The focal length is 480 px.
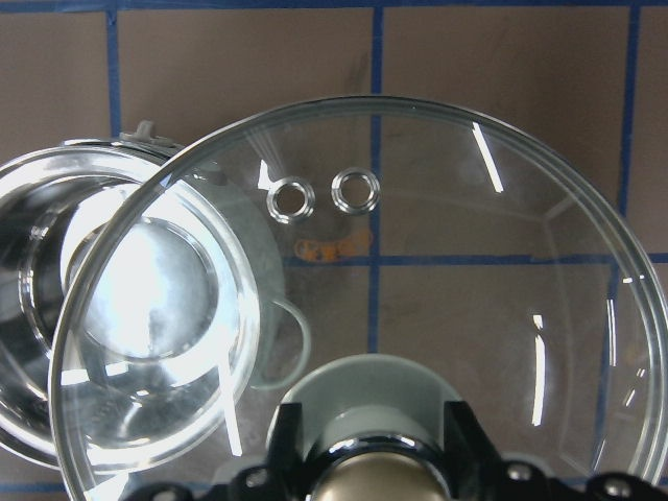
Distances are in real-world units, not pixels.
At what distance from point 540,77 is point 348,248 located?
0.765 ft

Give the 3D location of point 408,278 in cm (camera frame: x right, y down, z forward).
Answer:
(6.4, 2.9, 45.2)

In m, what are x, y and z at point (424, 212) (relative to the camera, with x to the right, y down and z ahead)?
(0.076, -0.032, 0.438)

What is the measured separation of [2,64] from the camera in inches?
17.08

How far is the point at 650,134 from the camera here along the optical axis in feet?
1.449

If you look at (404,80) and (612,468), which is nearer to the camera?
(612,468)

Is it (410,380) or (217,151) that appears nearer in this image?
(410,380)

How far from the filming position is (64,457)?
185mm

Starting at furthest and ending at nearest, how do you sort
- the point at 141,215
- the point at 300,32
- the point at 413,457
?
the point at 300,32, the point at 141,215, the point at 413,457

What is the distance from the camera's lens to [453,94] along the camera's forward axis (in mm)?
438

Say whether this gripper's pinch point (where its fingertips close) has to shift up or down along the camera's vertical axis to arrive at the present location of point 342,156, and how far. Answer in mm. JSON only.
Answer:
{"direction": "up", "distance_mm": 130}

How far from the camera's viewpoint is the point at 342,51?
1.421 ft

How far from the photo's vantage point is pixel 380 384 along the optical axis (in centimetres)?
15.2

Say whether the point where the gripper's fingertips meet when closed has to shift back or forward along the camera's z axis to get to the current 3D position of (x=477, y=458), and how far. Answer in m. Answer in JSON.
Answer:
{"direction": "back", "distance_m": 0.039}

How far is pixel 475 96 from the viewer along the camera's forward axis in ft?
1.438

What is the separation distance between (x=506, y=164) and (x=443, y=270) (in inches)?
10.33

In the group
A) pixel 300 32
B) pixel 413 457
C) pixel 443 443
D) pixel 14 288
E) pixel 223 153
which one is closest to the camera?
pixel 413 457

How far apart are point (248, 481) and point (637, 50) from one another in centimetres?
49.1

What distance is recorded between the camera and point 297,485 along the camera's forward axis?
0.133 meters

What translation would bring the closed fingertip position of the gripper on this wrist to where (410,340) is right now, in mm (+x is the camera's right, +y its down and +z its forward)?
(53, 25, 281)

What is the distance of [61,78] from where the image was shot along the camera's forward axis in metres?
0.436

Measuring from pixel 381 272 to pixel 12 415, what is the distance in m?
0.309

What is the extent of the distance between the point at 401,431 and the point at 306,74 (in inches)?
14.52

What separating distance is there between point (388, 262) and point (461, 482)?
31.6 cm

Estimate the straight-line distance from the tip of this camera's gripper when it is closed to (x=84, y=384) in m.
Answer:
0.118

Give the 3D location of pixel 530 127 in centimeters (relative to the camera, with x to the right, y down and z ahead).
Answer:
(17.4, -11.0, 44.2)
